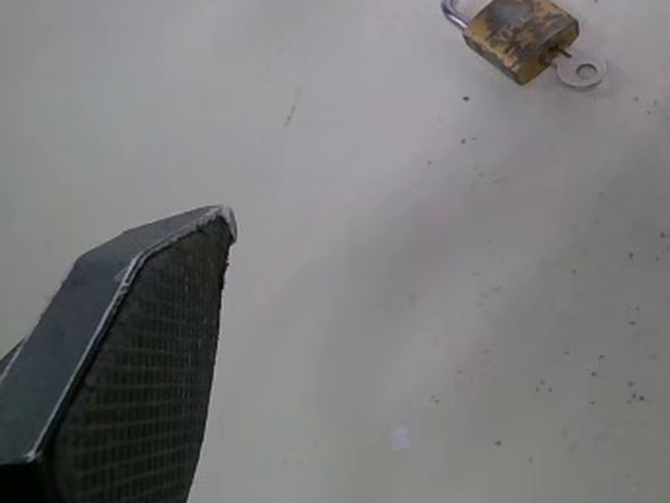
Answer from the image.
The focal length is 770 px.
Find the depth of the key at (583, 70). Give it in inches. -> 7.5 in.
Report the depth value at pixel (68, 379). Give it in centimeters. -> About 6.5 cm.
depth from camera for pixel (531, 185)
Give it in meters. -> 0.182 m, roughly.
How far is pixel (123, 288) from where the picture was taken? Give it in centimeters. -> Roughly 7.4 cm from the viewpoint.
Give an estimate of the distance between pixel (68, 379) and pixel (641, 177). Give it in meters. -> Estimated: 0.143 m.
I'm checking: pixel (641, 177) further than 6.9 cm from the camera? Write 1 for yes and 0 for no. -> 1
